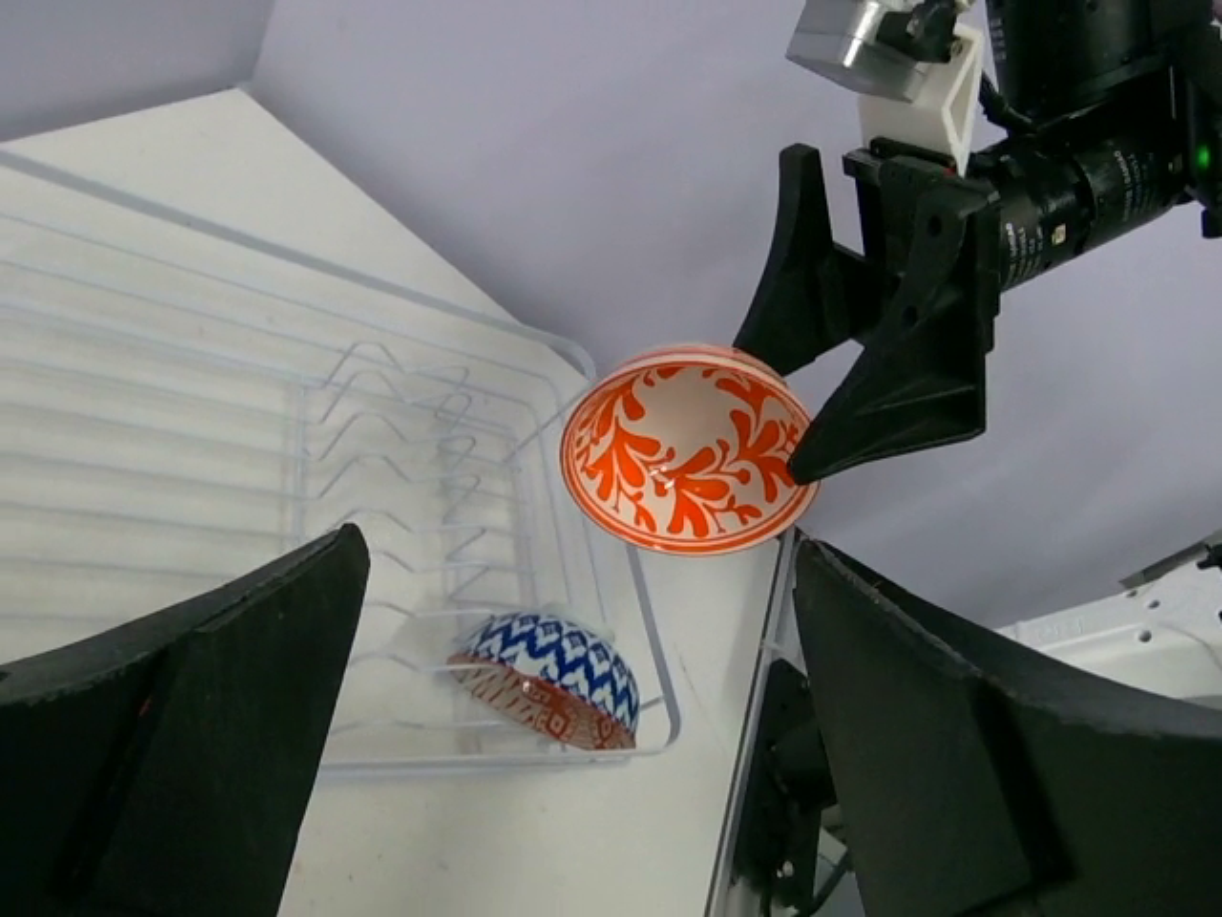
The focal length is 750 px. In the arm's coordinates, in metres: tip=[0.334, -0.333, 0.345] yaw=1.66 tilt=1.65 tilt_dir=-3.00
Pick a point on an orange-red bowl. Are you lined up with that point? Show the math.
Orange-red bowl: pixel (676, 447)
Where the gripper would land if it went straight down: (209, 914)
Offset right in the picture ≈ 0.092 m
Offset up in the picture ≈ 0.149 m
Picture right, in the arm's axes = (cos(yaw), sin(yaw)) = (cos(1.66), sin(1.66)) = (-0.089, 0.996)
Picture up, in the arm's axes = (-sin(yaw), cos(yaw)) = (-0.996, -0.089)
Move = offset right · picture right + offset up · picture up = 0.092 · (-0.089, 0.996) + 0.149 · (-0.996, -0.089) = (-0.157, 0.078) m
New position = tip + move = (0.334, -0.333) + (-0.157, 0.078) = (0.177, -0.255) m
Distance to move = √((-0.157)² + 0.078²) = 0.175 m
Lined up (within 0.02 m)? 0.175 ≥ 0.02, so no
